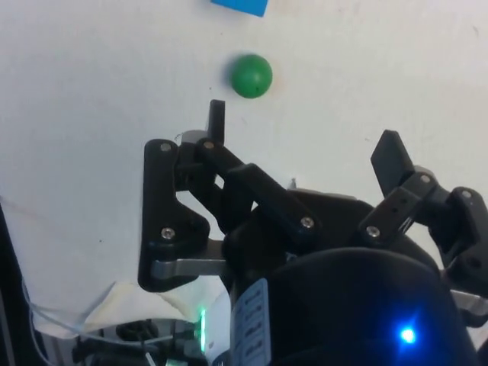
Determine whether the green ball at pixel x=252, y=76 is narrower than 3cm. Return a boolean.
false

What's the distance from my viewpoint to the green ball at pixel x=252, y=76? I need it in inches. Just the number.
18.3

